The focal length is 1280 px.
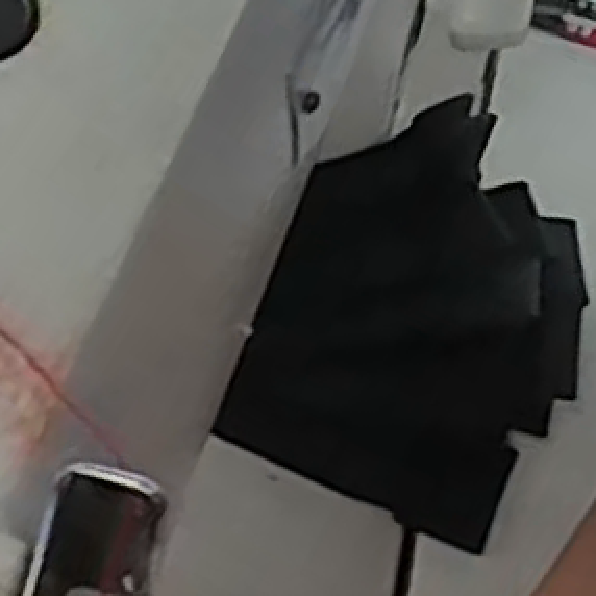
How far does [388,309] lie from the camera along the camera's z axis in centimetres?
37.1

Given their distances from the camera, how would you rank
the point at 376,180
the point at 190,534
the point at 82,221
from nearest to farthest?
1. the point at 82,221
2. the point at 190,534
3. the point at 376,180

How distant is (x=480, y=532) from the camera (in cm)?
36.6

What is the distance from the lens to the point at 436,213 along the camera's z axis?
0.398 metres

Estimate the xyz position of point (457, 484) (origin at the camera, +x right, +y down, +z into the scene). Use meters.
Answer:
(0.044, 0.051, 0.366)

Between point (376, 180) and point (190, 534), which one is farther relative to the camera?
point (376, 180)

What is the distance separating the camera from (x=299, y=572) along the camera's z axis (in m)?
0.355

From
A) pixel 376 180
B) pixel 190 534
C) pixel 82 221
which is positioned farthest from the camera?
pixel 376 180

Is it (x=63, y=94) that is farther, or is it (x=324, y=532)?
(x=324, y=532)

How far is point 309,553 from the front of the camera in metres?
0.359

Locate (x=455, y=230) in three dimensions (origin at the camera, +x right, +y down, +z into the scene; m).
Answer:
(0.048, -0.021, 0.394)

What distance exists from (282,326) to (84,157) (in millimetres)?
225

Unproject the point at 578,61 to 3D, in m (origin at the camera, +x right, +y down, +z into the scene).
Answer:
(0.105, -0.089, 0.486)

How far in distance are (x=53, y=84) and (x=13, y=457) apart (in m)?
0.049

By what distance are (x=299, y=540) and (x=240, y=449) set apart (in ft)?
0.102

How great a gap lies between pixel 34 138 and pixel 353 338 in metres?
0.228

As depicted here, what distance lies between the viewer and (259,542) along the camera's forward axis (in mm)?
359

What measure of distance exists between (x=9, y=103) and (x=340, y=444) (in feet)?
0.763

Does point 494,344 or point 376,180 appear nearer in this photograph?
point 494,344

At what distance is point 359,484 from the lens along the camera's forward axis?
368 millimetres

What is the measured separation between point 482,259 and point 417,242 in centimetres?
1.9

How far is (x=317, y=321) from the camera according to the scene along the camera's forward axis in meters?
0.370

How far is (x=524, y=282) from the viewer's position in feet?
1.219
